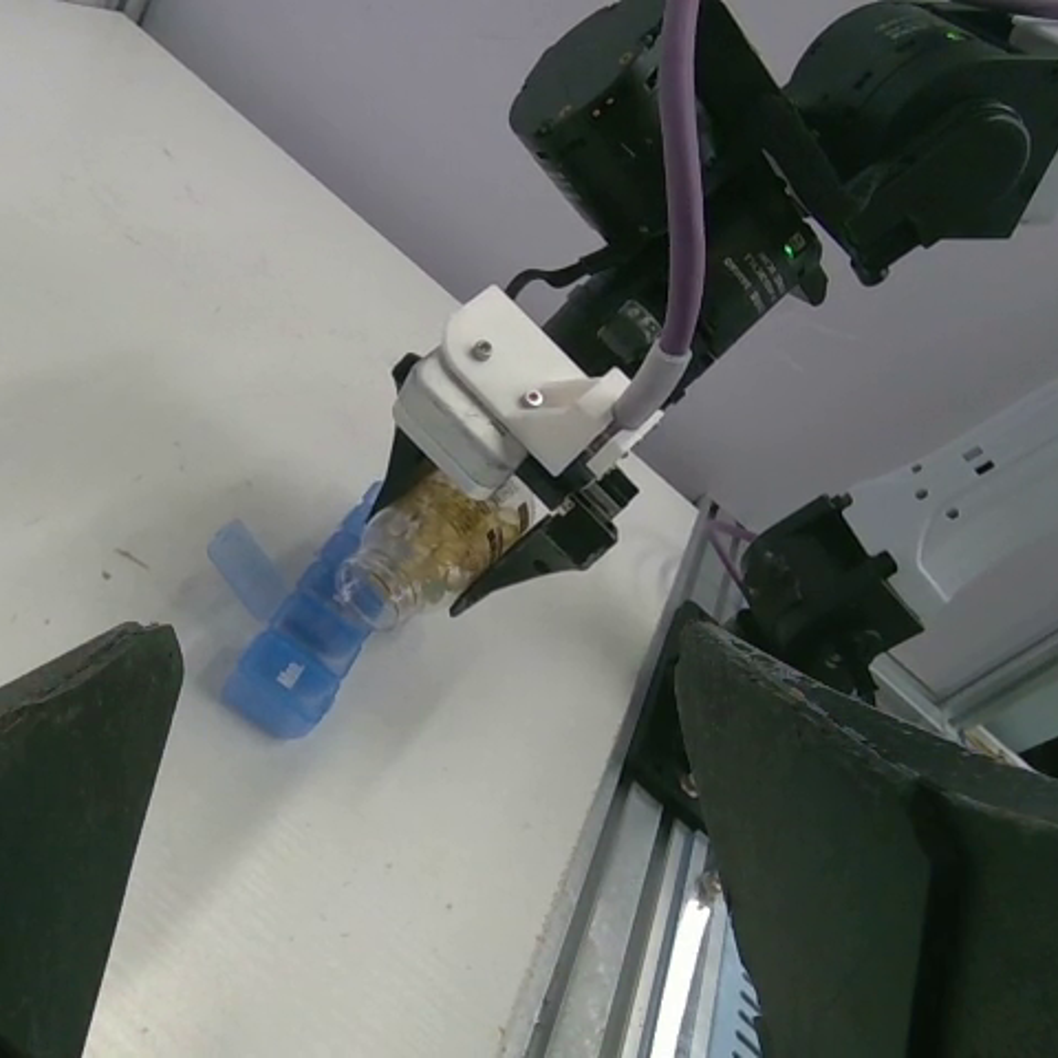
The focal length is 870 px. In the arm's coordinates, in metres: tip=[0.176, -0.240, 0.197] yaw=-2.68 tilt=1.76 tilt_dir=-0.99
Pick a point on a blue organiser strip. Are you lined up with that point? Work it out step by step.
Blue organiser strip: pixel (283, 684)
Spot straight below the gripper: (90, 1025)
Gap right in the picture ~ 0.028 m
Gap up in the picture ~ 0.124 m
Picture right, in the arm's axes = (cos(yaw), sin(yaw)) = (cos(-2.68), sin(-2.68)) = (-0.895, -0.445)
Picture up, in the arm's axes = (-sin(yaw), cos(yaw)) = (0.445, -0.895)
Move = gap right * picture right + gap up * picture up = 0.028 * (-0.895, -0.445) + 0.124 * (0.445, -0.895) = (0.030, -0.123) m
New position = tip + move = (0.176, -0.240) + (0.030, -0.123) = (0.206, -0.363) m
Length of the move = sqrt(0.030**2 + (-0.123)**2) = 0.127 m
Lined up (within 0.02 m)? 0.127 >= 0.02, so no
